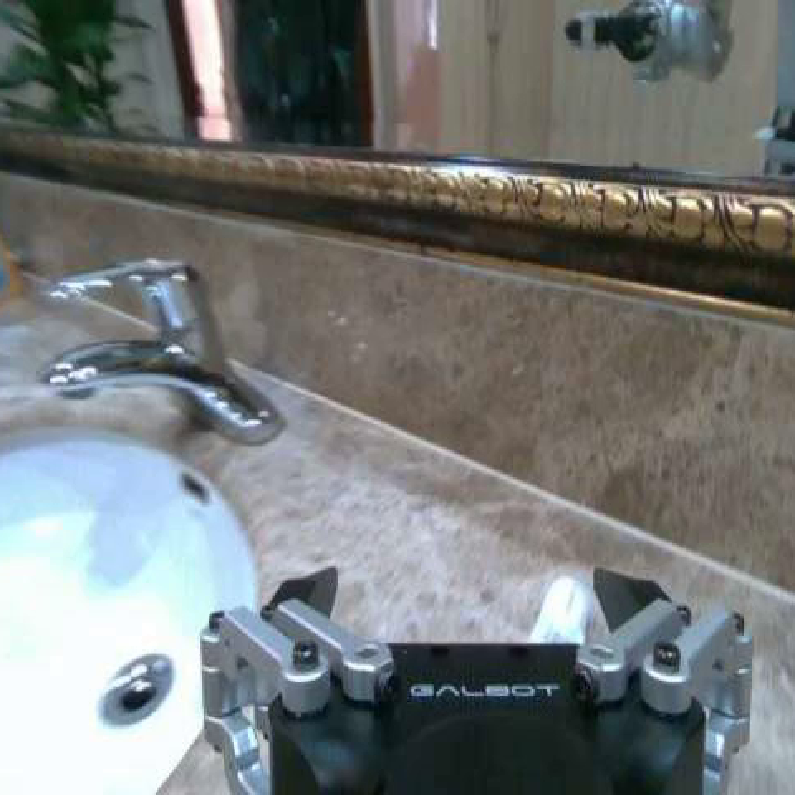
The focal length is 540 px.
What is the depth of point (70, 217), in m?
0.751
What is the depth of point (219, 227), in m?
0.551
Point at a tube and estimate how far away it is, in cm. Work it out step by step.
Location: (563, 608)
Edges: (542, 604), (593, 621)
Size in the image = sqrt((593 - 542)^2 + (621 - 604)^2) = 54 px
Actual size ≈ 3.1 cm
Distance = focal length * actual size / size in the image = 540 * 3.1 / 54 = 31.0 cm
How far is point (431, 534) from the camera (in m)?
0.385
